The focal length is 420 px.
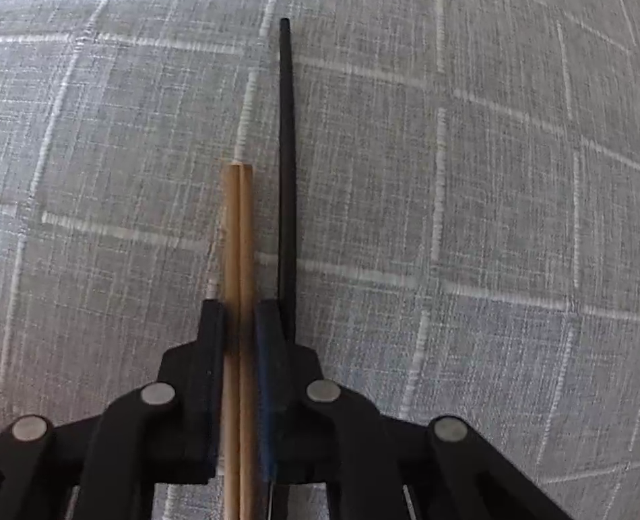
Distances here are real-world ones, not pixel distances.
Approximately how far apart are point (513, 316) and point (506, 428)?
4.3 cm

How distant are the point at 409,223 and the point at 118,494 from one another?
115 millimetres

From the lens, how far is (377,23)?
0.14 m

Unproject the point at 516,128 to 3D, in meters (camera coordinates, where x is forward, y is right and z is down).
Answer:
(0.149, 0.082, -0.049)

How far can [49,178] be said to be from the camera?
4.68 inches

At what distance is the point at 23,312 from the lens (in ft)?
0.38

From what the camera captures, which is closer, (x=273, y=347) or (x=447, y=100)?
(x=273, y=347)

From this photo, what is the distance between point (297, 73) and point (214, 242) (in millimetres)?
66

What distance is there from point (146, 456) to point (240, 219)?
0.257ft

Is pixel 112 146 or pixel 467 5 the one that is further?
pixel 467 5

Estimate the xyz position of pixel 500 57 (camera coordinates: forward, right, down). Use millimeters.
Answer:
(151, 82, -82)

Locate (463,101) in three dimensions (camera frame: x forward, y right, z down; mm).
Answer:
(145, 57, -58)

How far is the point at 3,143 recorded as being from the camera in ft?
0.38

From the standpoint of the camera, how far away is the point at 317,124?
135 millimetres

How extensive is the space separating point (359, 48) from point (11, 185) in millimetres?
139

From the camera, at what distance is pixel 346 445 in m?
0.07

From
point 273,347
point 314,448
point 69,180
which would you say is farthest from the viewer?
point 69,180

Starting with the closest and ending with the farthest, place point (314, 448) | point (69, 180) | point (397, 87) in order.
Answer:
point (314, 448)
point (69, 180)
point (397, 87)

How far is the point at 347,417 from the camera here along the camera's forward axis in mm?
78

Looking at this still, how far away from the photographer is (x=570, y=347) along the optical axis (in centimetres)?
14.5

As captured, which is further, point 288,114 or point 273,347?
point 288,114

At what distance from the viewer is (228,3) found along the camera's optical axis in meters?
0.13

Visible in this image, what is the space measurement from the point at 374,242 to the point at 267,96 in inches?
2.40
